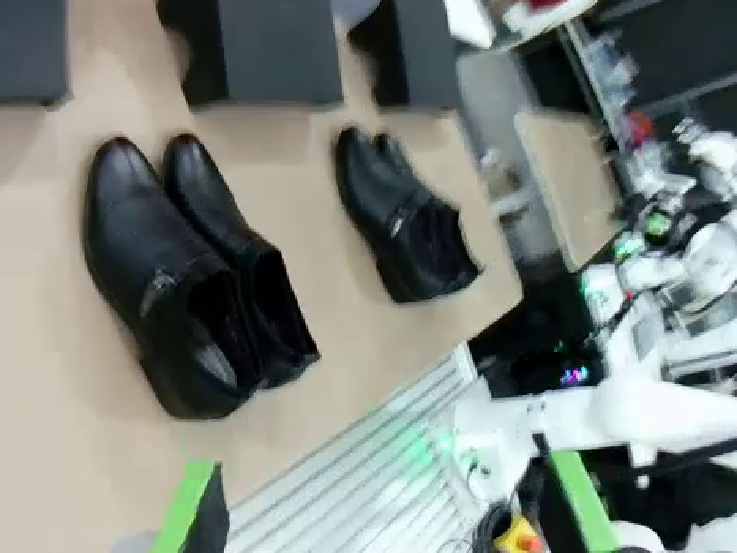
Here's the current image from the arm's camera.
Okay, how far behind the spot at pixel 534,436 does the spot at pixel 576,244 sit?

Close to 1060 mm.

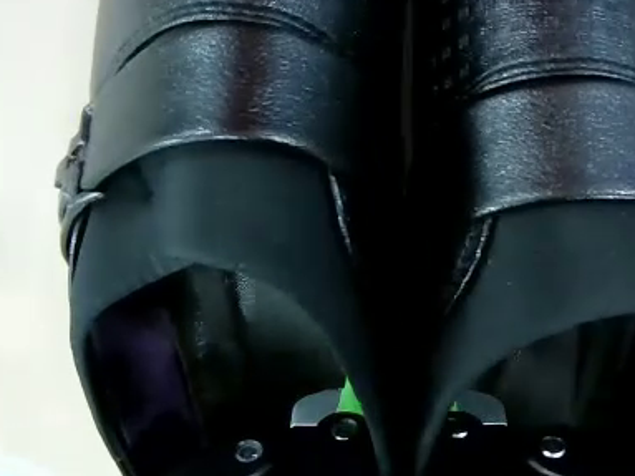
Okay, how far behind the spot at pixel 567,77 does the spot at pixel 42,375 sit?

Close to 177 mm.

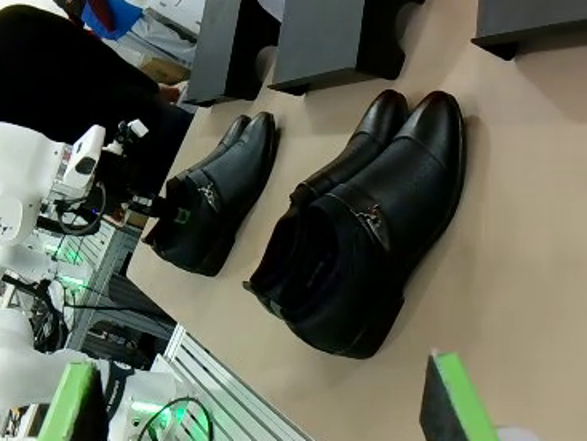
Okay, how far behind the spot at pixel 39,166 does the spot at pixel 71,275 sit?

Close to 1419 mm.

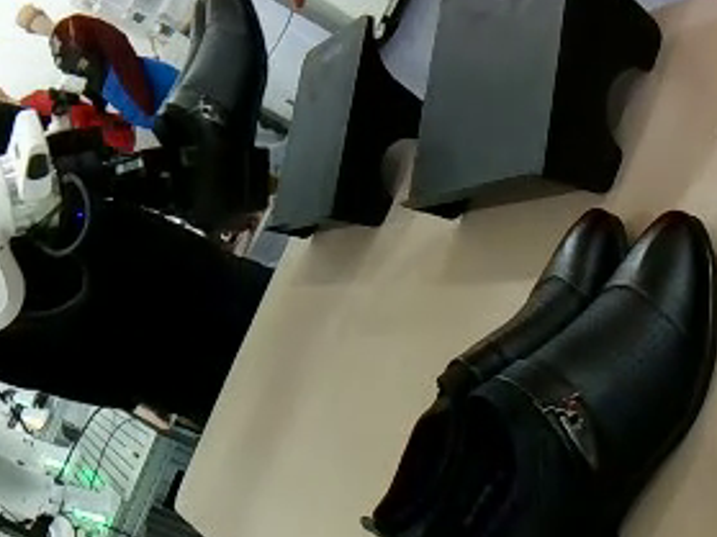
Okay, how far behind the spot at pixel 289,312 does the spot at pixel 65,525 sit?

Close to 932 mm.

